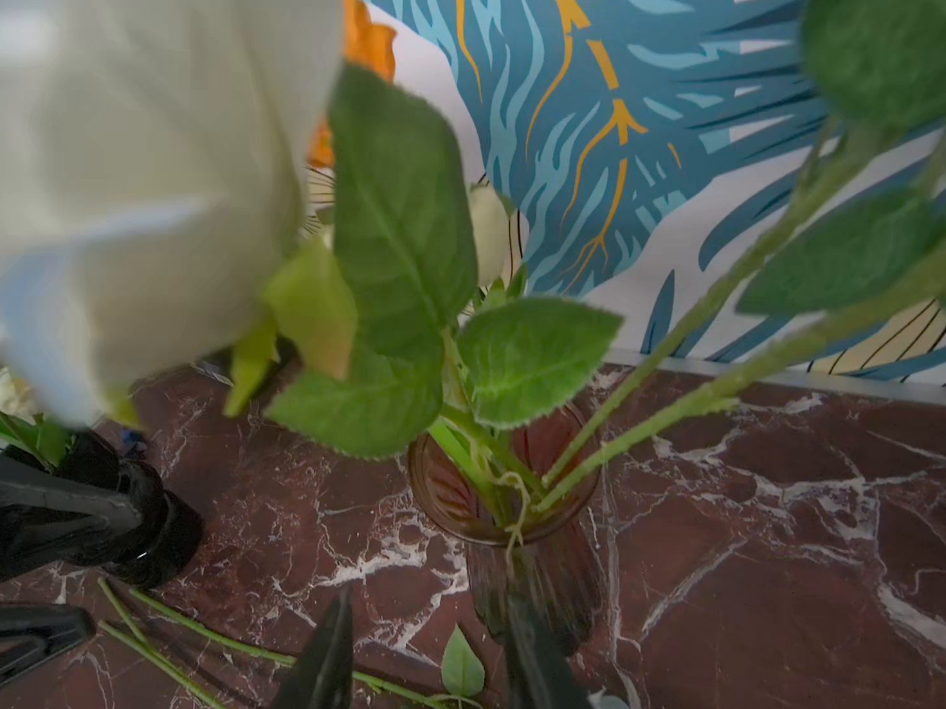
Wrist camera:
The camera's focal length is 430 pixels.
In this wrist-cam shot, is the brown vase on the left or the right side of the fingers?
Right
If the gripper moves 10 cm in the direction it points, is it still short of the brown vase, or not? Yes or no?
Yes
